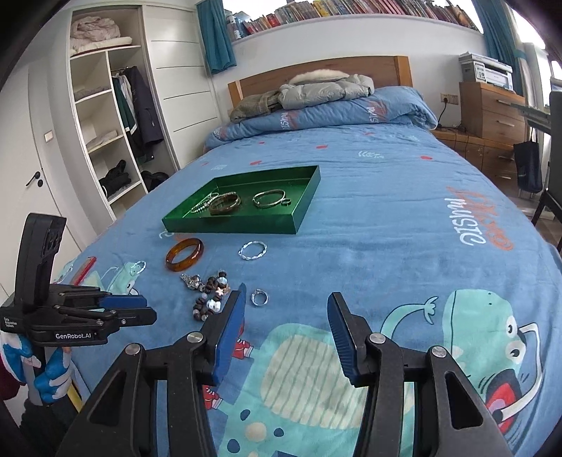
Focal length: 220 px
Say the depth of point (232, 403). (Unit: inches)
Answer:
5.8 inches
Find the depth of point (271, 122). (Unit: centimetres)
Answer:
124.1 centimetres
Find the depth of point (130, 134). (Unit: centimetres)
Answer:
109.8 centimetres
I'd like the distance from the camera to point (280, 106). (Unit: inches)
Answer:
48.5 inches
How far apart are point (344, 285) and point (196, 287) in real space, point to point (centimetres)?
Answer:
18.9 centimetres
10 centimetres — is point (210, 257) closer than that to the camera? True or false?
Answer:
false
